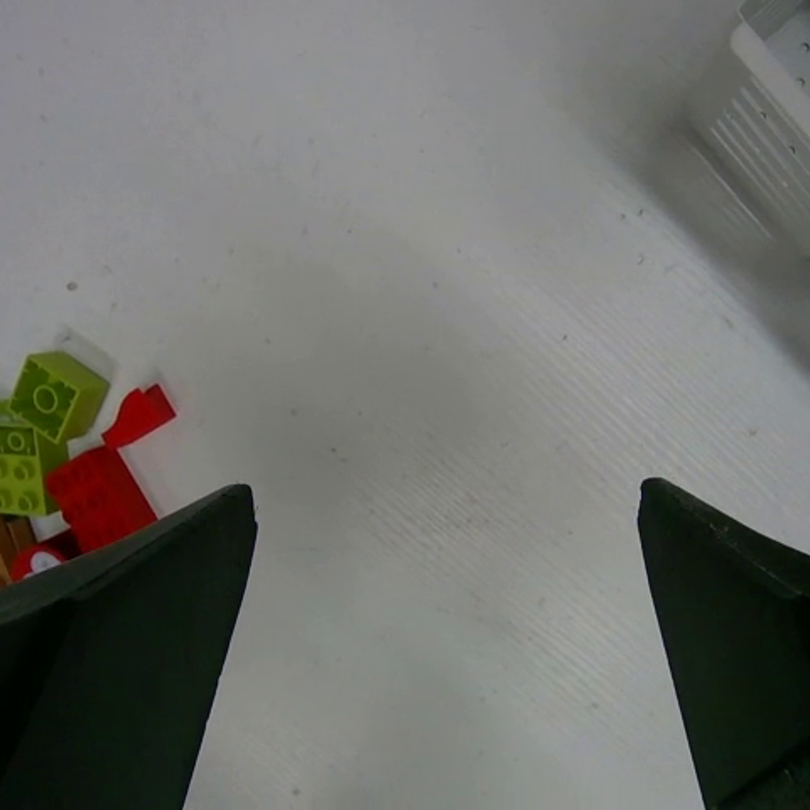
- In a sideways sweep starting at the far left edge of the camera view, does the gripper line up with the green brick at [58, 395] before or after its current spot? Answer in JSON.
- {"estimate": "before"}
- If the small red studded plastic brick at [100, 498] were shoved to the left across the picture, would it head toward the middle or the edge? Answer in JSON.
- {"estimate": "the edge"}
